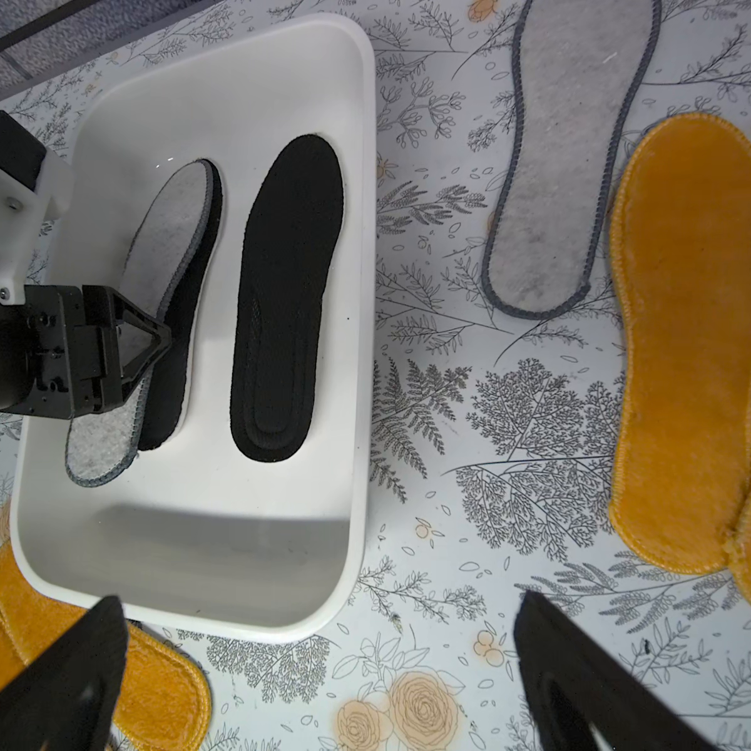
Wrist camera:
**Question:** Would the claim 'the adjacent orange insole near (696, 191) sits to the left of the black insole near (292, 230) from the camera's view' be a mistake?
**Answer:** yes

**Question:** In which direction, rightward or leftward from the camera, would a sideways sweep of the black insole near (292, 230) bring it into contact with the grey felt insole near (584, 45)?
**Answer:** rightward

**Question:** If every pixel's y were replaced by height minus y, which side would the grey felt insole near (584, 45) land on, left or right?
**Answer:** right

